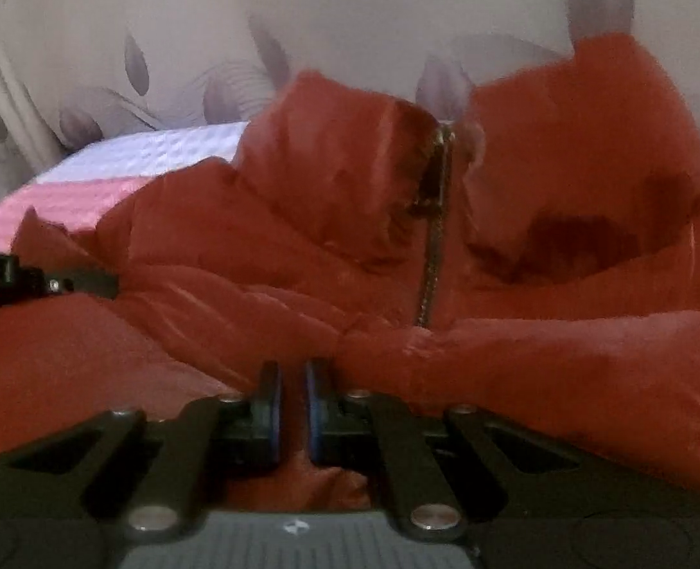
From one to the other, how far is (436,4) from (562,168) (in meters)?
0.177

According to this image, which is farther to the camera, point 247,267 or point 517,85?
point 247,267

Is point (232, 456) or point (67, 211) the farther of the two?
point (67, 211)

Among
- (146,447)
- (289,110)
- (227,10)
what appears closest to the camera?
(146,447)

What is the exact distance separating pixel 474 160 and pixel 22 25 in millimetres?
596

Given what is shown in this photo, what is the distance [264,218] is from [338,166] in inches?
1.60

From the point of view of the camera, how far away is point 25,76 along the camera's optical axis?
488 mm

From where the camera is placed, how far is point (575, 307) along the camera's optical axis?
14.9cm

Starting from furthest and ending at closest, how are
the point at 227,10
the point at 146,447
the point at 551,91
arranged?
the point at 227,10
the point at 551,91
the point at 146,447

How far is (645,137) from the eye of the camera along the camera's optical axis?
12.6 cm

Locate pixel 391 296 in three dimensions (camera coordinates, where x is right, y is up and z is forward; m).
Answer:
(0.016, -0.005, 0.179)

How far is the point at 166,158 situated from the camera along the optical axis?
467 millimetres

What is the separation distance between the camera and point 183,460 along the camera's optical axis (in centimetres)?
6.8

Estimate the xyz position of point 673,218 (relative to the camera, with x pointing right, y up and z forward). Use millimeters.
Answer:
(107, 19, 127)

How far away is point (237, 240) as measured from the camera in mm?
200

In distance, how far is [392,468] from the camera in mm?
69

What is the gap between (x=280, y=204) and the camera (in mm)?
206

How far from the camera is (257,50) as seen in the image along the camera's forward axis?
1.142 feet

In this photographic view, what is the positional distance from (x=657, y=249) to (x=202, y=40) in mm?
400

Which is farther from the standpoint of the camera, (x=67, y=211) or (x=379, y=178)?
(x=67, y=211)

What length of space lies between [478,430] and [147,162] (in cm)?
49.2

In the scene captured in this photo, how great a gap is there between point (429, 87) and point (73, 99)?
0.492 m

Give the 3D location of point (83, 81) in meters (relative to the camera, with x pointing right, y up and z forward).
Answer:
(-0.340, 0.263, 0.502)
